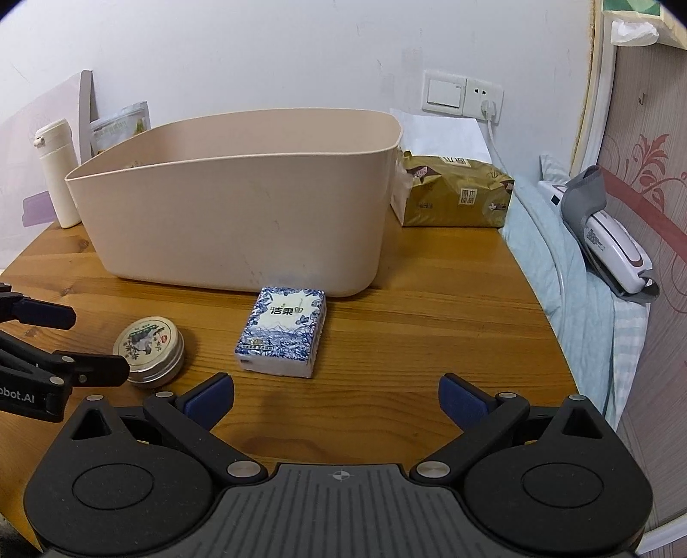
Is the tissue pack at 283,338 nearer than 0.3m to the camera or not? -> Yep.
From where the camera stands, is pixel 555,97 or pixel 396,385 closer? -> Pixel 396,385 is closest.
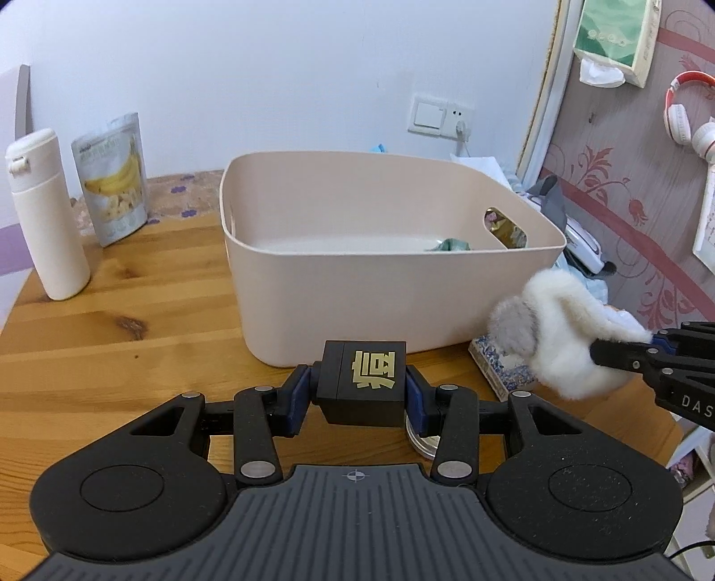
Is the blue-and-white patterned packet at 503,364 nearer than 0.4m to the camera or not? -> Yep.
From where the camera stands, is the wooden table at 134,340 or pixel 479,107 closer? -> The wooden table at 134,340 is closest.
